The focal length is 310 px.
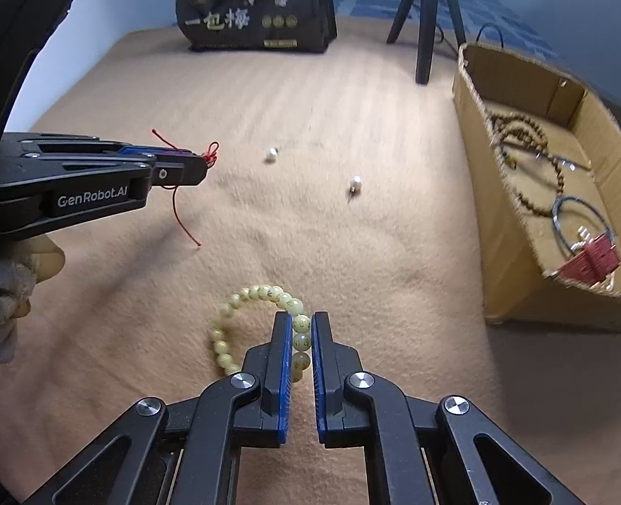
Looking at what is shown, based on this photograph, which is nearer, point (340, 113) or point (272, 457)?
point (272, 457)

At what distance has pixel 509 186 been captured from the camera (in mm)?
124

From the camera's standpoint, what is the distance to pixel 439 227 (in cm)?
18.7

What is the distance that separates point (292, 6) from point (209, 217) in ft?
0.992

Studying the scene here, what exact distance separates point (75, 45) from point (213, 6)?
32.5 cm

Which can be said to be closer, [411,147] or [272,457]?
[272,457]

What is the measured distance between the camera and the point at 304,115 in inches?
10.16

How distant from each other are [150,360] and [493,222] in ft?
0.693

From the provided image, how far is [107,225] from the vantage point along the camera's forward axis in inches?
8.09

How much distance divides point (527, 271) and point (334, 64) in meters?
0.318

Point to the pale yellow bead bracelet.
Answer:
(258, 297)

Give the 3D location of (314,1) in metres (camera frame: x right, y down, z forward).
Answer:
(0.008, -0.303, 0.280)

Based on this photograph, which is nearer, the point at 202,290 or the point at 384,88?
the point at 202,290

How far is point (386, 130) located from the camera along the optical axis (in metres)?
0.242

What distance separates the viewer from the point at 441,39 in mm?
375

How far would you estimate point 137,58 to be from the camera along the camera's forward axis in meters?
0.404

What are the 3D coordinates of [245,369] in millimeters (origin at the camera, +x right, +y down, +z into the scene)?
(-20, 37, 91)

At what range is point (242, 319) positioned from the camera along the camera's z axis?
163mm
